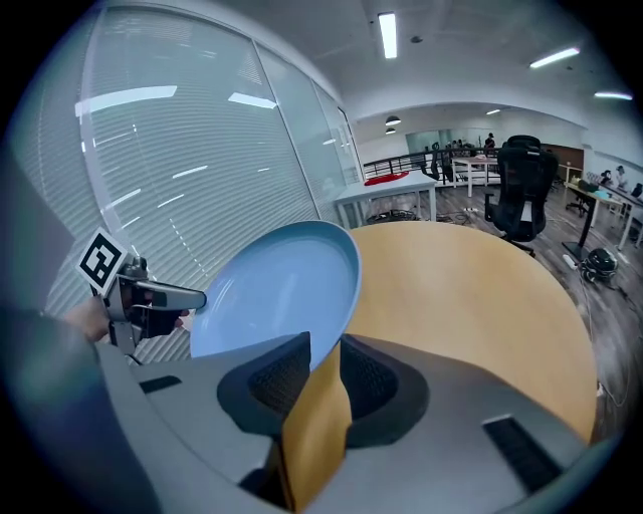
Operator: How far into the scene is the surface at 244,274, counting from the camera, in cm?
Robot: 21.8 centimeters
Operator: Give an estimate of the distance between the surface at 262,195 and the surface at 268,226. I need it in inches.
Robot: 6.6 inches
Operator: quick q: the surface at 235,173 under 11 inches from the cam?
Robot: Nope
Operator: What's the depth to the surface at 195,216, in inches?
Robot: 17.4 inches
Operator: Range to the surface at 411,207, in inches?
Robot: 102.3 inches
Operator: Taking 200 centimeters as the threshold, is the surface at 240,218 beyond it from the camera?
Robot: Nope
